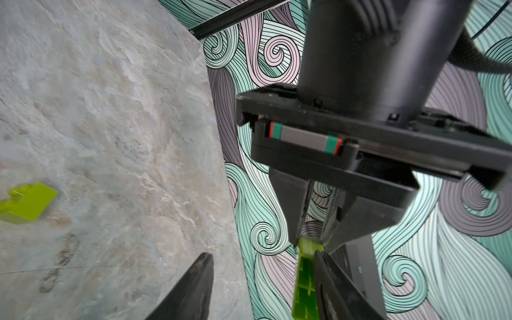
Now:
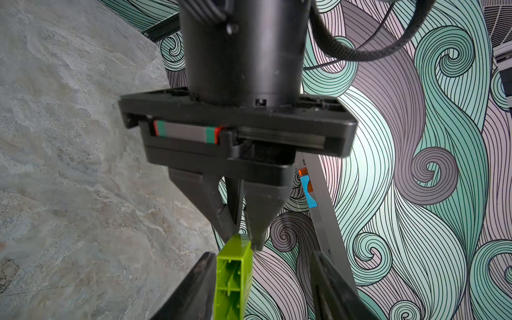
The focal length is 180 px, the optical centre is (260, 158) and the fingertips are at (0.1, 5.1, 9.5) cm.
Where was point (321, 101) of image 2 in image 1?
[443, 118]
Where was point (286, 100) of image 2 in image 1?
[414, 115]
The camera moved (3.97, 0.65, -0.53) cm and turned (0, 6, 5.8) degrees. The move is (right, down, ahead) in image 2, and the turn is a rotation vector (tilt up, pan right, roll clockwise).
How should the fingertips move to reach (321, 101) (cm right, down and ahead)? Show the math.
Match in image 1: (443, 118)
Lens distortion: small
Corrected for the turn = (443, 118) rotated by (0, -6, -5.8) degrees = (404, 106)
Disparity in x = 404 - 321 = 83 px
Pixels from centre = 404 - 260 = 144 px
Depth = (focal length × move right - pixels from centre × move ahead) / disparity = (180 × 3.97 - 144 × (-0.53)) / 83 = (714.6 - (-76.32)) / 83 = 790.92 / 83 = 9.5 cm
Right of the camera ≈ 3.2 cm
Down from the camera ≈ -2.8 cm
Offset = (right, down, depth) - fingertips = (3.2, -2.8, 9.5) - (0.1, 5.1, 9.5) = (3.1, -7.9, 0.0) cm
Between the fingers? no
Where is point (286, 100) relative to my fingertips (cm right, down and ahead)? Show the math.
Match in image 1: (414, 115)
Lens distortion: small
Corrected for the turn = (414, 115) rotated by (0, -6, -5.8) degrees = (379, 105)
Disparity in x = 379 - 286 = 93 px
Pixels from centre = 379 - 260 = 119 px
Depth = (focal length × move right - pixels from centre × move ahead) / disparity = (180 × 3.97 - 119 × (-0.53)) / 93 = (714.6 - (-63.07)) / 93 = 777.67 / 93 = 8.4 cm
Right of the camera ≈ 1.2 cm
Down from the camera ≈ -2.5 cm
Offset = (right, down, depth) - fingertips = (1.2, -2.5, 8.4) - (0.1, 5.1, 9.5) = (1.1, -7.6, -1.1) cm
Between the fingers? no
